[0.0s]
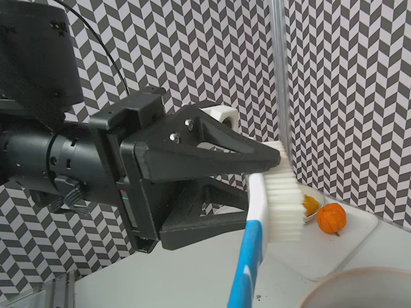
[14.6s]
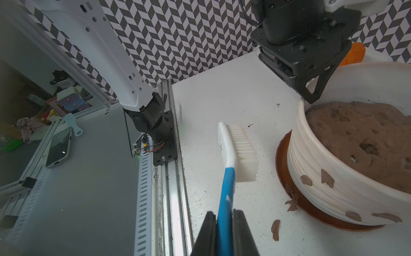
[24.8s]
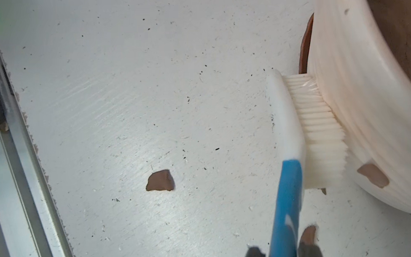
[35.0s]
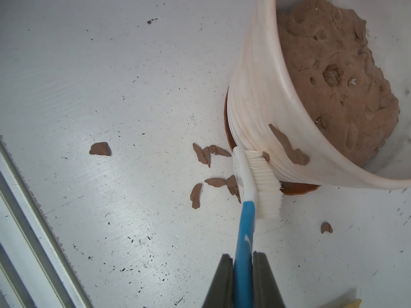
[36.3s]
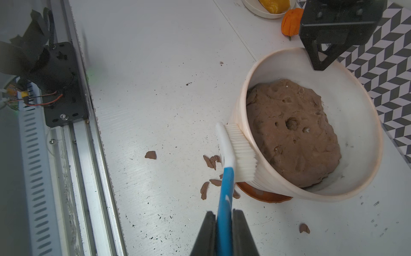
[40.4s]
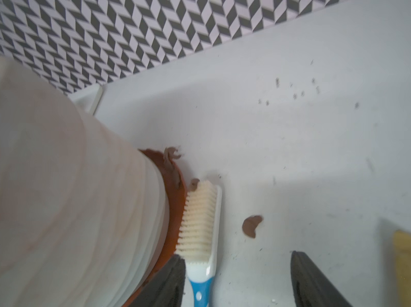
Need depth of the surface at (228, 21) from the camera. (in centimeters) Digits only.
37.2

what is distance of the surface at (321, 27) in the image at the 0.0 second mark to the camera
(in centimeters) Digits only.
63.5

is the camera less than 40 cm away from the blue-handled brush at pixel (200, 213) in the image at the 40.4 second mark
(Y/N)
Y

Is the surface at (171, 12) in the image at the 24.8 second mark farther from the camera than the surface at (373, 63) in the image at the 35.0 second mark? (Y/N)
Y

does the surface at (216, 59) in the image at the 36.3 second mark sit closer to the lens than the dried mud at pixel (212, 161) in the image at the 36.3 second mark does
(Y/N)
N

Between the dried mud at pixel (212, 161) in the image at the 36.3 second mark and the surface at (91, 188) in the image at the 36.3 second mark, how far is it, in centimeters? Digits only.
24.1

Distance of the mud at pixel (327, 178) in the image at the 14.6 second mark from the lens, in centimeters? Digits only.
16.8

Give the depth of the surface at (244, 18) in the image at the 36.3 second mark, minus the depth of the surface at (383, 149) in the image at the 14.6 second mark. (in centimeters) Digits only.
26.5

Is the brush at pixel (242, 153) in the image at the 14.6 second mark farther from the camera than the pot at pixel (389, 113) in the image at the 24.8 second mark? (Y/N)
Y

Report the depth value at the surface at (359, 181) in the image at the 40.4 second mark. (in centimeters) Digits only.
15.5

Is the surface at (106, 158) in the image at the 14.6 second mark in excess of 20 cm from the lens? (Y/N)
Y

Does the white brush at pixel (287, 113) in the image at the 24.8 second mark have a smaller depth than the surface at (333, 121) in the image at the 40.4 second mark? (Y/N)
Y

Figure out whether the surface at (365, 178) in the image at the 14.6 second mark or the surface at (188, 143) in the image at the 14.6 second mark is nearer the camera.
surface at (365, 178) in the image at the 14.6 second mark

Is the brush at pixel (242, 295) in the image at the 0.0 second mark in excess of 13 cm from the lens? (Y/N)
N

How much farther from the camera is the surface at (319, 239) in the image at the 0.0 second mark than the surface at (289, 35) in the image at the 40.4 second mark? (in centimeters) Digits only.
24.8

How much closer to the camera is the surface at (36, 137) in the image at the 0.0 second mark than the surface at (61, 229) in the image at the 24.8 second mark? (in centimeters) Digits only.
8.3

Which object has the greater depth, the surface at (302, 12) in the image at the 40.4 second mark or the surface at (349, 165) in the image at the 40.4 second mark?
surface at (302, 12) in the image at the 40.4 second mark

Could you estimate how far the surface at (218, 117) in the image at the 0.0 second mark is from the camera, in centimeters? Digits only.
22.1

